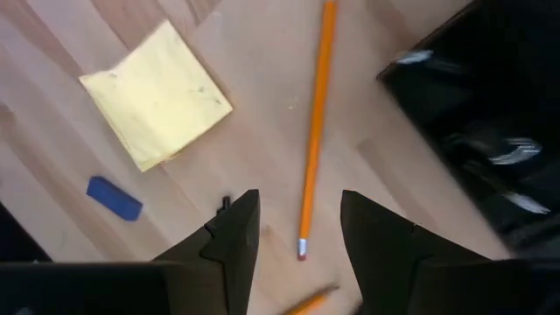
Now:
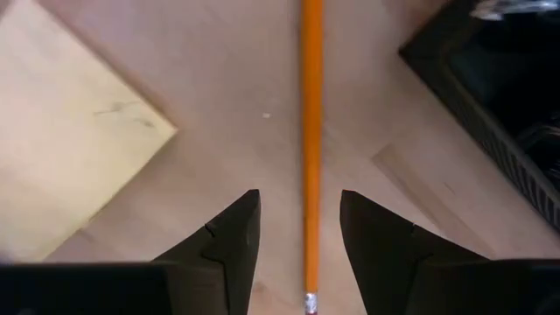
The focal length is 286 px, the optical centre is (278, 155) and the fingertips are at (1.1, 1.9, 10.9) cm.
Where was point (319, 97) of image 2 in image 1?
[324, 99]
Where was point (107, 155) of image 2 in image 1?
[190, 117]
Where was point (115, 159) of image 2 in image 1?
[194, 120]
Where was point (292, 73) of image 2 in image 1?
[309, 82]
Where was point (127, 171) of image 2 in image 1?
[199, 129]
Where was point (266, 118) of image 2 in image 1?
[290, 109]
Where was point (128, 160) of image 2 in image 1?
[202, 121]
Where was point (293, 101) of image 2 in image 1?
[308, 100]
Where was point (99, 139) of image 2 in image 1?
[187, 107]
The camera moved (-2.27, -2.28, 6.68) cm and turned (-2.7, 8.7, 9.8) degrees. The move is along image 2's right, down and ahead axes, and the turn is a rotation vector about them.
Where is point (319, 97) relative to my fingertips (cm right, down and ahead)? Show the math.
In image 1: (324, 99)
Lens distortion: small
With the camera's turn undone = (324, 99) rotated by (2.7, -8.7, -9.8) degrees = (269, 82)
Disparity in x = 269 - 319 = -50 px
Pixels from centre = 269 - 278 = -9 px
Depth = (focal length * move right - pixels from centre * move ahead) / disparity = (286 * (-2.27) - (-9) * 6.68) / (-50) = (-649.22 - (-60.12)) / (-50) = -589.1 / (-50) = 11.8 cm
Right of the camera = (x - centre x) * depth / focal length = (319 - 278) * 11.8 / 286 = 1.7 cm
Down from the camera = (y - centre y) * depth / focal length = (97 - 155) * 11.8 / 286 = -2.4 cm
From the fingertips = (right, down, depth) - fingertips = (1.7, -2.4, 11.8) - (1.1, 1.9, 10.9) = (0.6, -4.3, 0.9) cm
Between the fingers? no
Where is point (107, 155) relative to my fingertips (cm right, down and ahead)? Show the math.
In image 1: (190, 117)
Lens distortion: small
With the camera's turn undone = (190, 117) rotated by (2.7, -8.7, -9.8) degrees = (132, 121)
Disparity in y = 121 - 155 = -34 px
Pixels from centre = 121 - 155 = -34 px
Depth = (focal length * move down - pixels from centre * move ahead) / disparity = (286 * (-2.28) - (-34) * 6.68) / (-34) = (-652.08 - (-227.12)) / (-34) = -424.96 / (-34) = 12.5 cm
Right of the camera = (x - centre x) * depth / focal length = (107 - 278) * 12.5 / 286 = -7.5 cm
Down from the camera = (y - centre y) * depth / focal length = (155 - 155) * 12.5 / 286 = 0.0 cm
From the fingertips = (right, down, depth) - fingertips = (-7.5, 0.0, 12.5) - (1.1, 1.9, 10.9) = (-8.6, -1.9, 1.6) cm
Between the fingers? no
